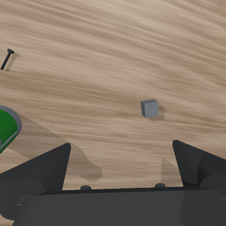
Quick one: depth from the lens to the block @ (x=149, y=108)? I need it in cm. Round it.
25 cm

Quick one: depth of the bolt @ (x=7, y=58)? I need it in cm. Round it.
21 cm

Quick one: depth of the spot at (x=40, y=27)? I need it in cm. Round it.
21 cm

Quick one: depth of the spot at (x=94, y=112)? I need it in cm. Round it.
25 cm

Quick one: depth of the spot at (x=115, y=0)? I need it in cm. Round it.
21 cm

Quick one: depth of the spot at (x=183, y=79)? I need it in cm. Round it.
26 cm

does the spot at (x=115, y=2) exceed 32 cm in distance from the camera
nope

